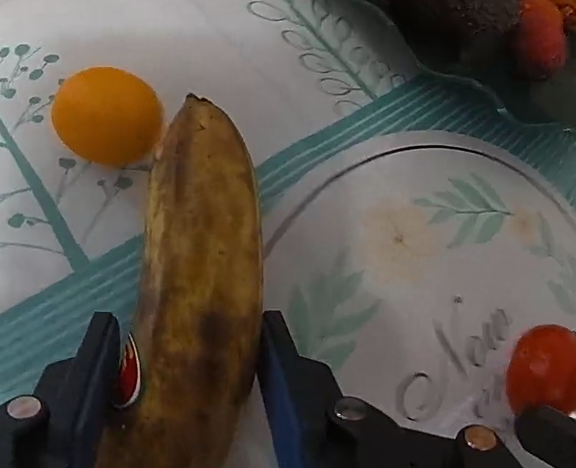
Question: Which is closer: pixel column 207, row 172, pixel column 76, row 445?
Answer: pixel column 76, row 445

Question: Which is closer: pixel column 187, row 452, pixel column 35, row 14?
Answer: pixel column 187, row 452

Question: Which is closer: pixel column 286, row 415, pixel column 293, row 82?
Answer: pixel column 286, row 415

Question: Tell me how far into the scene pixel column 9, row 112 sits, measured from the camera. (Unit: centimeters)
Answer: 13.6 centimetres

Question: If you stretched a string from pixel column 9, row 112 straight to pixel column 207, row 172, how long would it be, in centimeters?
Answer: 8.9 centimetres

Question: Let me check the distance from pixel column 293, row 82 to pixel column 76, row 445. (Unit: centimeters)
Answer: 14.4 centimetres

